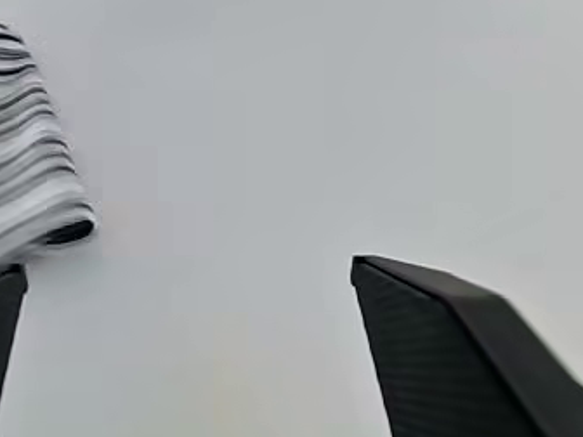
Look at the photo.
[request] Tell me which of point (429,333) and point (25,71) is more distant from the lens.
[reply] Point (25,71)
[request] distance from camera to point (561,370)?
[reply] 6.7 centimeters
[request] What distance is point (422,325) from the camera at?
[reply] 8.0 centimeters
[request] Distance of point (387,264) from camera < 6 centimeters? Write 1 for yes and 0 for no.
[reply] 0
[request] Point (6,39) vs point (375,297): is the first one nearer the camera? Write 1 for yes and 0 for no.
[reply] 0
[request] How far are point (561,370) and point (6,39) from each other?
[reply] 24.1 centimeters
